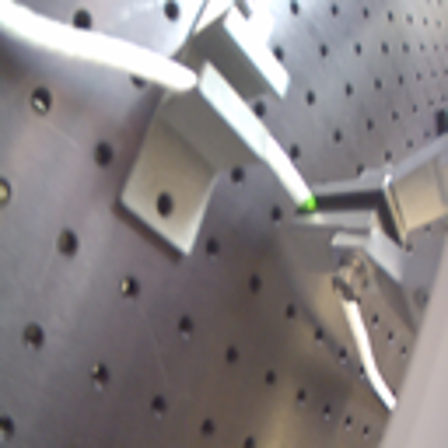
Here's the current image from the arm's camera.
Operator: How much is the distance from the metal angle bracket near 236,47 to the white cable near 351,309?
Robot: 118 mm
